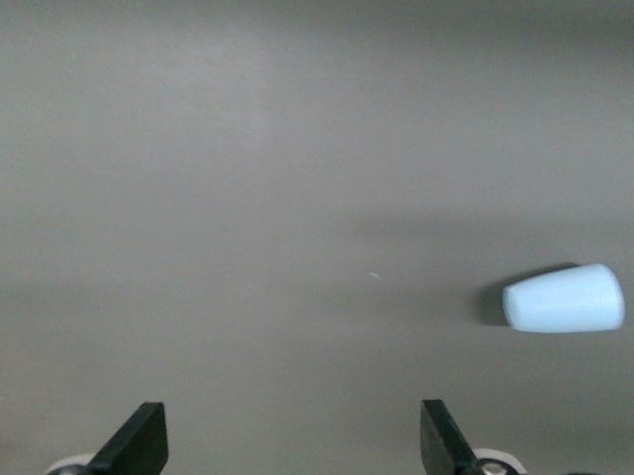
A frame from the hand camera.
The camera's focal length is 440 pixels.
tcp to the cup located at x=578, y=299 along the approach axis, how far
12.3 inches

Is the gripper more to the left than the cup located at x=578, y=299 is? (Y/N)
Y

